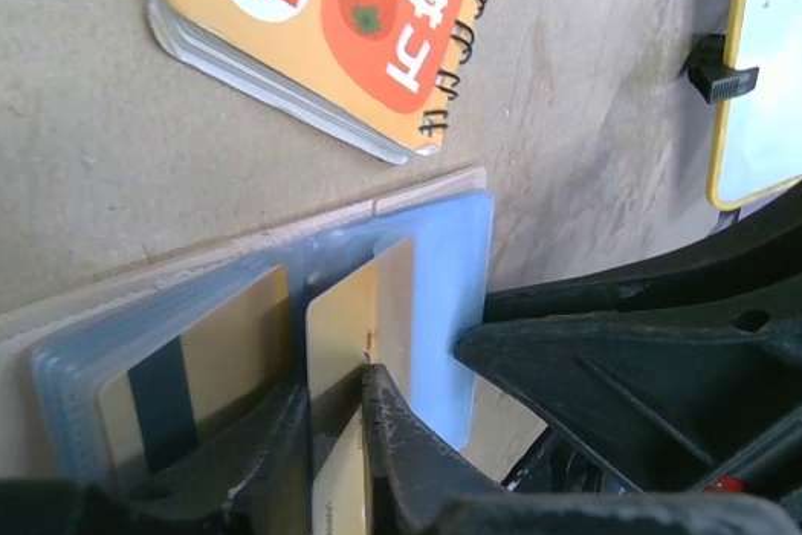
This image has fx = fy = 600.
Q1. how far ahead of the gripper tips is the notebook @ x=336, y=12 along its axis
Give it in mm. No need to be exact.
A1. 38 mm

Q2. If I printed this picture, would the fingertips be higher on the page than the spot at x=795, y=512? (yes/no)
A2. yes

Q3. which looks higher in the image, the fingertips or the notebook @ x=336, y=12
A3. the notebook @ x=336, y=12

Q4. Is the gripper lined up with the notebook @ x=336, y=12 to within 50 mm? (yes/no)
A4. no

